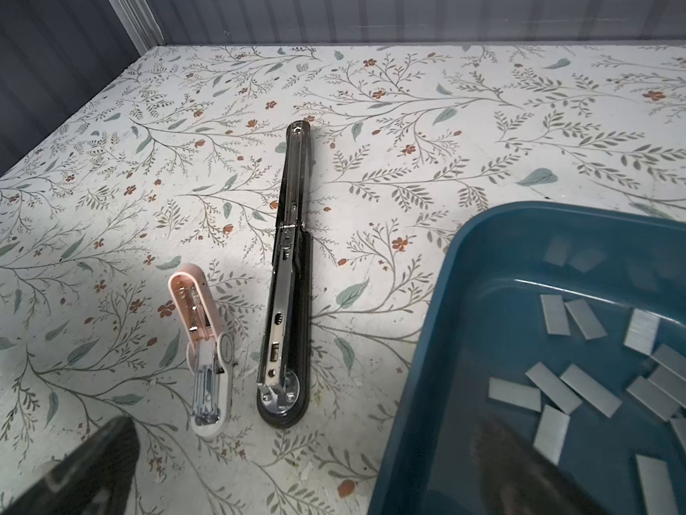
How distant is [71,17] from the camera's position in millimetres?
567

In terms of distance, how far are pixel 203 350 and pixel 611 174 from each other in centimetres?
35.4

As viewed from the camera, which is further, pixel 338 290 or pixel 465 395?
pixel 338 290

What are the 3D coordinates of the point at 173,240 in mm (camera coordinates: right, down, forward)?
(-182, -18, 354)

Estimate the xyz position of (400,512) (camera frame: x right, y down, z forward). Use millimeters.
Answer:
(27, 121, 188)

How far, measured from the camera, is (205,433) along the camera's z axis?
0.241 metres

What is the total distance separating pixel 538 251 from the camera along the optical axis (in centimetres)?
24.3

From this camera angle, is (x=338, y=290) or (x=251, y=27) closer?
(x=338, y=290)

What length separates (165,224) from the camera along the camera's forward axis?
36.9cm

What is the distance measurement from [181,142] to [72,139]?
0.232 meters

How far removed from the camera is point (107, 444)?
0.078 m

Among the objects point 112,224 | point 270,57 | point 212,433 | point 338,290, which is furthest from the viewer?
point 270,57

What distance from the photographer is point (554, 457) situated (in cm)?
20.5

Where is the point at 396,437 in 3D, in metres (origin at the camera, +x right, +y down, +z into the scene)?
(0.023, 0.076, 0.167)

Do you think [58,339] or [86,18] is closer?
[58,339]

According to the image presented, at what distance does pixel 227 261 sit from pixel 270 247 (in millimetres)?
44

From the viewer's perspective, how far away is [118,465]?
82mm

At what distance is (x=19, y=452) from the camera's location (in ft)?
0.839

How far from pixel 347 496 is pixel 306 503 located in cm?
2.6

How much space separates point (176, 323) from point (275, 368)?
12.3 centimetres

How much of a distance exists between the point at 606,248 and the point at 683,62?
27.9cm

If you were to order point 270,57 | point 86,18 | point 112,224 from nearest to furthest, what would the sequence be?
point 112,224 → point 270,57 → point 86,18

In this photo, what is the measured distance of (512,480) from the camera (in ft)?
0.293
